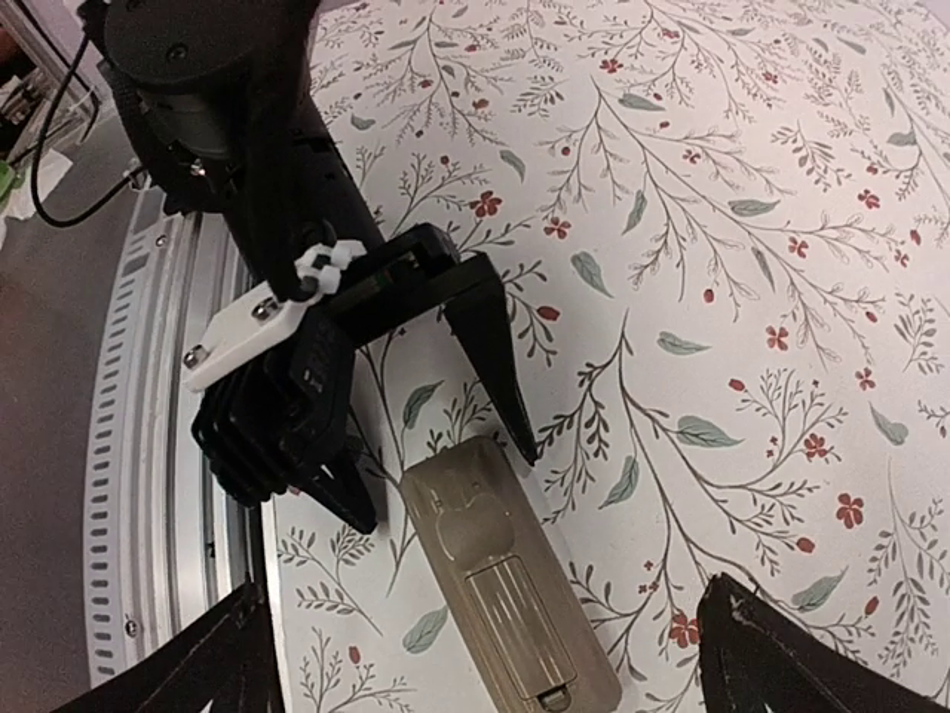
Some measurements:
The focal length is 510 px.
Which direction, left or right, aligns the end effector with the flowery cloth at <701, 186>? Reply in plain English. Right, no doubt.
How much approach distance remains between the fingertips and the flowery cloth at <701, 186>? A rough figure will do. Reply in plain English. Close to 9 inches.
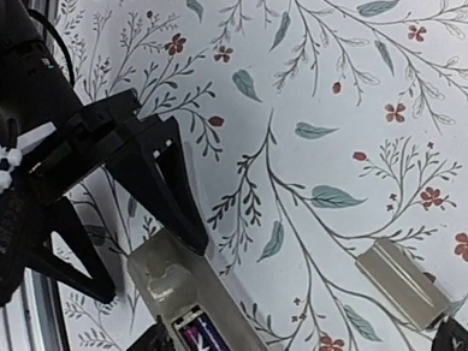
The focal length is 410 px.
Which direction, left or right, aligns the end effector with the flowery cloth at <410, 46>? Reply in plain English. Right, no doubt.
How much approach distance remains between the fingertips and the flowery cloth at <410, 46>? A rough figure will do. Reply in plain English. Close to 8 inches.
